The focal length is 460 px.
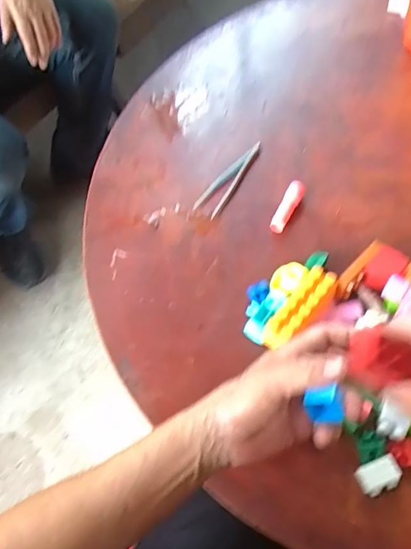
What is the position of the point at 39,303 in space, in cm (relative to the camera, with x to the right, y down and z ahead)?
(-42.6, 7.4, 116.0)

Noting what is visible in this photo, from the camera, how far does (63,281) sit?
1162mm

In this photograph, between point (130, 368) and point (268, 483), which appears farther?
point (130, 368)

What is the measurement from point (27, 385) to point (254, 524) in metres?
0.826

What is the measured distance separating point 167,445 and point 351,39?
2.110 ft

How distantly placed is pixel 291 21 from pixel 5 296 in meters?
0.919

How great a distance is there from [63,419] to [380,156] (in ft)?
2.781

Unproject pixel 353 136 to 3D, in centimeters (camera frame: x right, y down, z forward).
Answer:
(18.7, -17.3, 58.3)

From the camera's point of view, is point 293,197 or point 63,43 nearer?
point 293,197

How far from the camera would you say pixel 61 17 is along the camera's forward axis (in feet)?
2.889

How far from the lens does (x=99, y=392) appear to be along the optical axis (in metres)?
1.067

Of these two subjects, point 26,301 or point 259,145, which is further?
point 26,301

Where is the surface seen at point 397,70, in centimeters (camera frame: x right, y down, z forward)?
(26.5, -28.2, 64.3)

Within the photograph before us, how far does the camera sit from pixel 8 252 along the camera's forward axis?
1.166 meters

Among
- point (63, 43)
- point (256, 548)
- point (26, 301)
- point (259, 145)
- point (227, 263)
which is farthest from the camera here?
point (26, 301)

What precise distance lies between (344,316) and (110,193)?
0.321m

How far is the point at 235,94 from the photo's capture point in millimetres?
656

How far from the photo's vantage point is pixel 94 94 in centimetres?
101.7

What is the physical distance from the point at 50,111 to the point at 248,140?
750 millimetres

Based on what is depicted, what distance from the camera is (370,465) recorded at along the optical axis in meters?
0.389

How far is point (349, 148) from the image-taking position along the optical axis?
57.3cm

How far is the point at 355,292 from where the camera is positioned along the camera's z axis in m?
0.472

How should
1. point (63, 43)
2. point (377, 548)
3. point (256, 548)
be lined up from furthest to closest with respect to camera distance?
point (63, 43) → point (256, 548) → point (377, 548)
